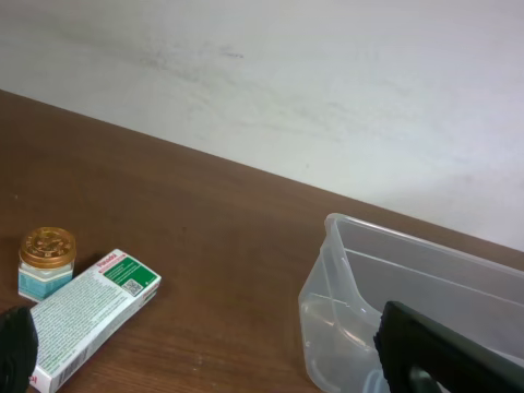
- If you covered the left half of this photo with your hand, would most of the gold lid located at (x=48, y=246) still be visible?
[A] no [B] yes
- A
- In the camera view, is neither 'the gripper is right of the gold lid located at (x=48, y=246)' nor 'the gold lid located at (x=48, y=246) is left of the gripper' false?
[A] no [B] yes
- B
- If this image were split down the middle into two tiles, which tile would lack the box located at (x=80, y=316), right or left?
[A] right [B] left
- A
